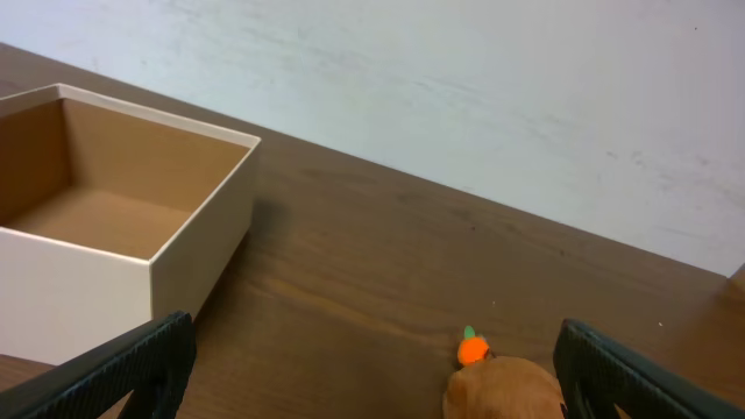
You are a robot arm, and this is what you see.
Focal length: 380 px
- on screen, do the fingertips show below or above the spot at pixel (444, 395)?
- In the image, the fingertips are above the spot at pixel (444, 395).
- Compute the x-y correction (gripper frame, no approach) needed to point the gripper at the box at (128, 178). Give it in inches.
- Go 9.2 inches left and 2.1 inches down.
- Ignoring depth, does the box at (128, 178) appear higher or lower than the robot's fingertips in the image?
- The box at (128, 178) is higher in the image.
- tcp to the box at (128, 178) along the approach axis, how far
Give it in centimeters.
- Around 26.9 centimeters to go.
